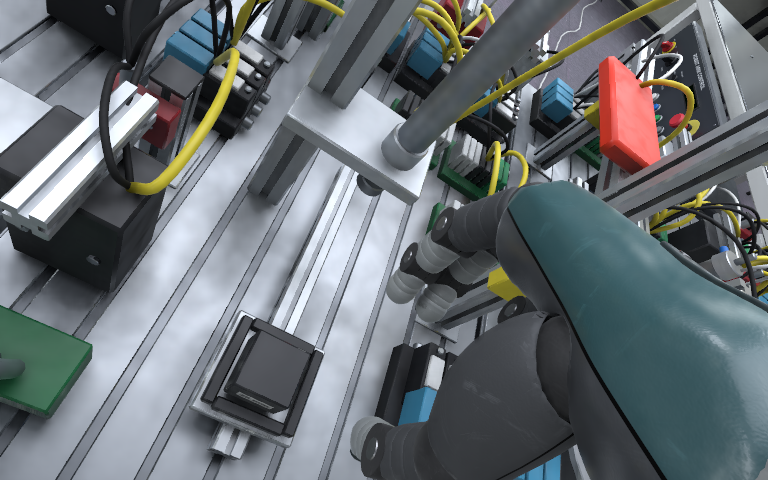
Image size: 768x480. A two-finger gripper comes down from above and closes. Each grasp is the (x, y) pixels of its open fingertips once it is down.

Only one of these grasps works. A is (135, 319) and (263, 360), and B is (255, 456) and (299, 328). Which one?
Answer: B

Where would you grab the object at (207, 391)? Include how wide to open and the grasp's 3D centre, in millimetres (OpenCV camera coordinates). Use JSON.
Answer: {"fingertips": [[193, 359], [315, 410]], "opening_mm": 90, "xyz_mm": [-85, 98, 307]}

